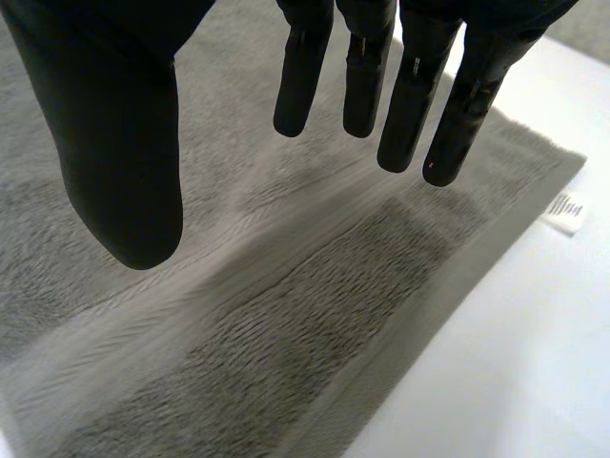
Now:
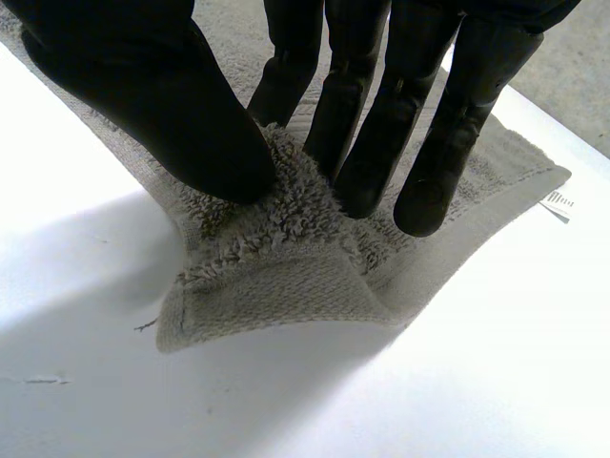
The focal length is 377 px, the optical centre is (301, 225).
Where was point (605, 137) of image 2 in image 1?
out of view
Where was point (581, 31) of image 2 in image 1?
out of view
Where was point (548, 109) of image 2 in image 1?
[575, 44]
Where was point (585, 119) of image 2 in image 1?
out of view
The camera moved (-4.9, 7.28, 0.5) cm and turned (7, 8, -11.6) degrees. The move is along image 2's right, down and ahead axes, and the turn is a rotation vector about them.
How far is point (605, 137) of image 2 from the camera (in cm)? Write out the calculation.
Same point in image 1: out of view, so can't triangulate
Estimated depth ≈ 56.0 cm
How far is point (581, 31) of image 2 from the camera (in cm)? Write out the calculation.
Same point in image 1: out of view, so can't triangulate
Estimated depth ≈ 53.9 cm
